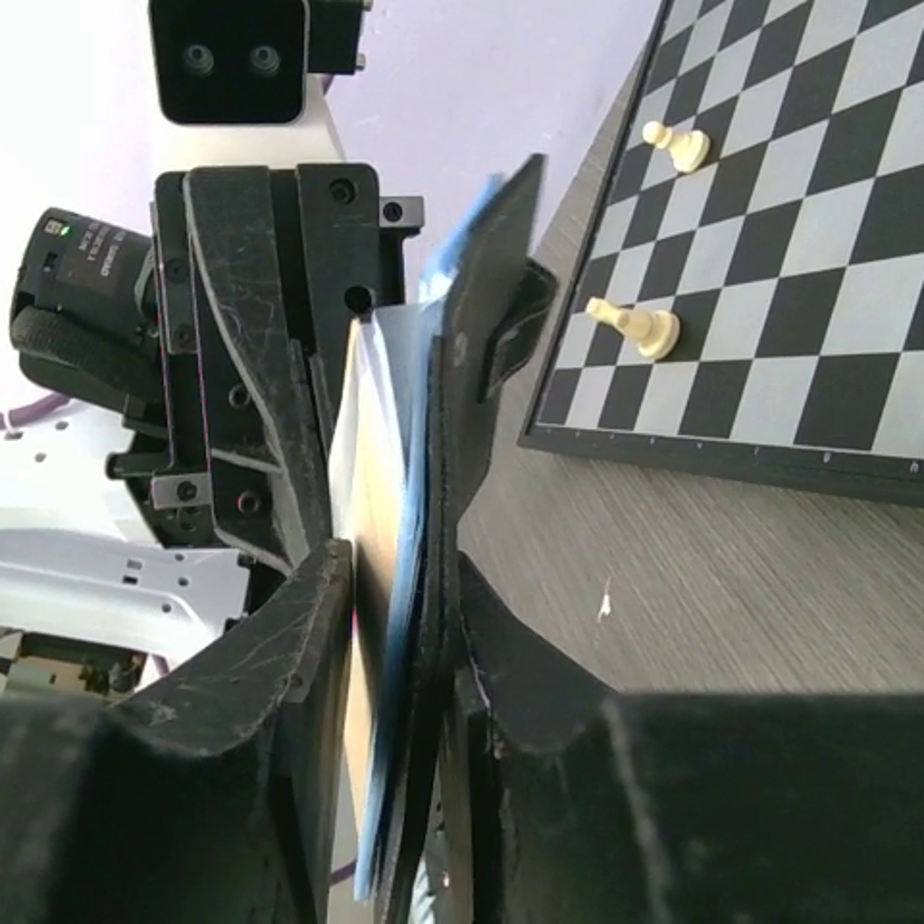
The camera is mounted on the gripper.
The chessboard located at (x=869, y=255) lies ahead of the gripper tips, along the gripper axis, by 6.6in.
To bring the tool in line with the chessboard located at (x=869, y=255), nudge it right.
